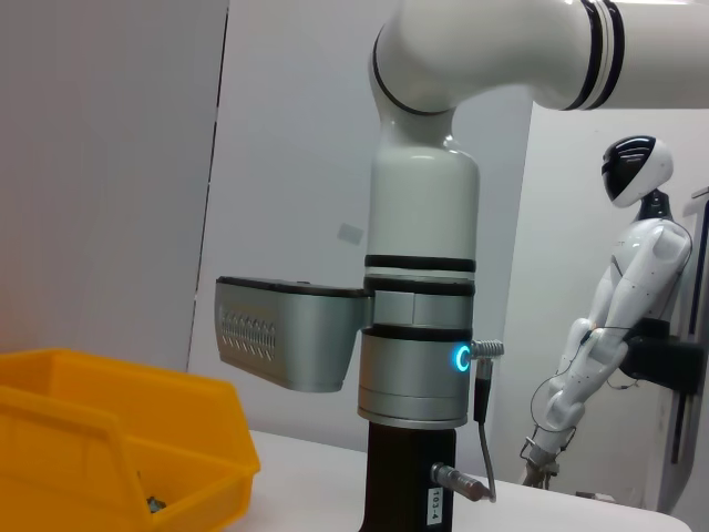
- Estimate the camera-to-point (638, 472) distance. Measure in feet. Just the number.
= 7.7
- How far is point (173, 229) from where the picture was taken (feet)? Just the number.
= 2.7
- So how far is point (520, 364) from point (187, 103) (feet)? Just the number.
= 6.4
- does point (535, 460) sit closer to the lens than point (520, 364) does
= yes
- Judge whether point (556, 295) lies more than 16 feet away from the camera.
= no
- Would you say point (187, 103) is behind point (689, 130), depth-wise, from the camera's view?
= no
